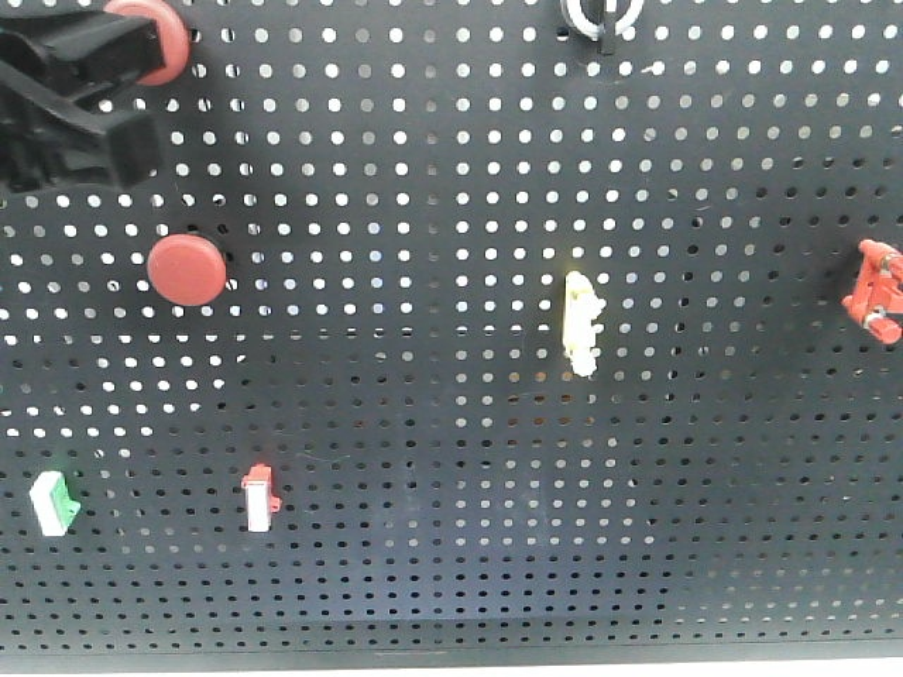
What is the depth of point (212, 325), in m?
0.391
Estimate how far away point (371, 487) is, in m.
0.447
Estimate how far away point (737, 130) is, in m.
0.356
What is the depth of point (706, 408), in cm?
42.9
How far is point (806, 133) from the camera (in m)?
0.357
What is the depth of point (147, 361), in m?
0.403
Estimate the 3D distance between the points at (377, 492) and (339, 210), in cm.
18.8
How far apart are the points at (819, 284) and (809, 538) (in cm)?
18.9
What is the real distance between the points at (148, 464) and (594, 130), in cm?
33.0
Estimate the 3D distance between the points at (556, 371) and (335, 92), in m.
0.198
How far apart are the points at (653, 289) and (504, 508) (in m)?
0.172
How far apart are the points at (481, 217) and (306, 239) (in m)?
0.094
